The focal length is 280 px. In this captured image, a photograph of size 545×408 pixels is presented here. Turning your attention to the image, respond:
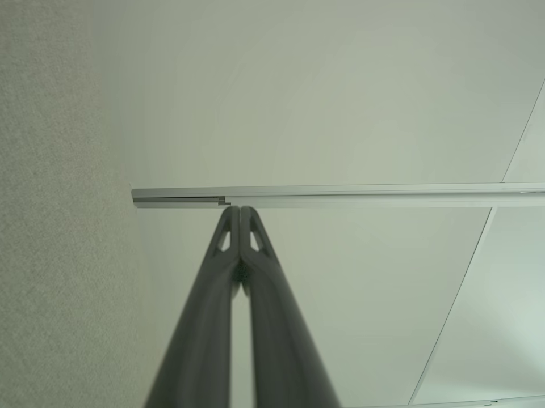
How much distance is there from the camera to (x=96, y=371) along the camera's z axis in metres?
0.272

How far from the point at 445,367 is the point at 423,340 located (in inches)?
8.80

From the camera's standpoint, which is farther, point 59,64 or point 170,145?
point 170,145

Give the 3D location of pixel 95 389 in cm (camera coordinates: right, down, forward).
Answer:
(-18.0, 19.0, 26.7)

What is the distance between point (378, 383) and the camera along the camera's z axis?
3.854 feet

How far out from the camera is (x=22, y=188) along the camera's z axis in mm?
183

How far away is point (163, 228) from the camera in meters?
0.759

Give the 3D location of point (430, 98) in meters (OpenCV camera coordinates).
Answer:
(0.371, -0.249, 0.677)

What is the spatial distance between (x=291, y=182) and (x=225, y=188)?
0.174 metres

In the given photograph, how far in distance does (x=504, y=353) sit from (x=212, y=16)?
1539mm

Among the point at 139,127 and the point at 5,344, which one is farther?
the point at 139,127

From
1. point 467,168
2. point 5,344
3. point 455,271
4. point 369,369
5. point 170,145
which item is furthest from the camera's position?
point 369,369

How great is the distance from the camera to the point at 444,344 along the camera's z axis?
1106 mm

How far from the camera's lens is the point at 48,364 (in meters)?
0.204

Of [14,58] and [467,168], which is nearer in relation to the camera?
[14,58]

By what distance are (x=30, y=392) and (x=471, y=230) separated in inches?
40.96

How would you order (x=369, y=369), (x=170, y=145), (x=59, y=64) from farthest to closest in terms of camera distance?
1. (x=369, y=369)
2. (x=170, y=145)
3. (x=59, y=64)

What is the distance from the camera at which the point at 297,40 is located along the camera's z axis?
0.582 metres

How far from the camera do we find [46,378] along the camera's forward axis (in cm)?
20.0

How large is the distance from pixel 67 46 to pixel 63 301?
24.0 centimetres

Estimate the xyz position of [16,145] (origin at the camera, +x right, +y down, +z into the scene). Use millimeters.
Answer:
(-183, -41, 178)

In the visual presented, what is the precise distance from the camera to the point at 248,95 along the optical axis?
2.036 ft

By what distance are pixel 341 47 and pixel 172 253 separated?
0.685 meters
